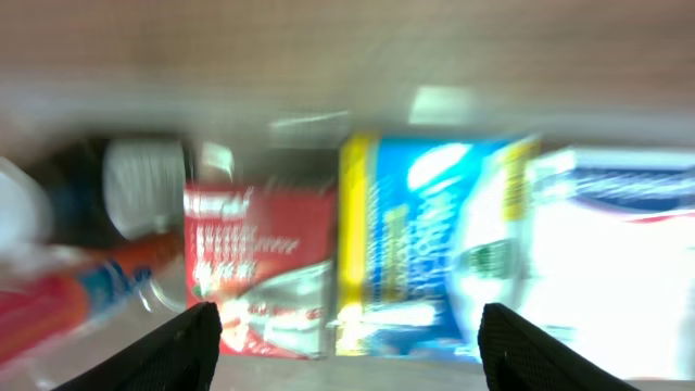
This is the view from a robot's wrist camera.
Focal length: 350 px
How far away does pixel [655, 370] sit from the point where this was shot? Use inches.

6.3 inches

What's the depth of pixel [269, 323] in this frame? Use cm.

16.3 centimeters

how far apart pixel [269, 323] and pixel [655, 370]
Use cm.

17.8 centimeters

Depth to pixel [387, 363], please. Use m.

0.211 meters

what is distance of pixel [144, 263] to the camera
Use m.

0.168 meters

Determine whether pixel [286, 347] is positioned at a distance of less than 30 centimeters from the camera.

yes

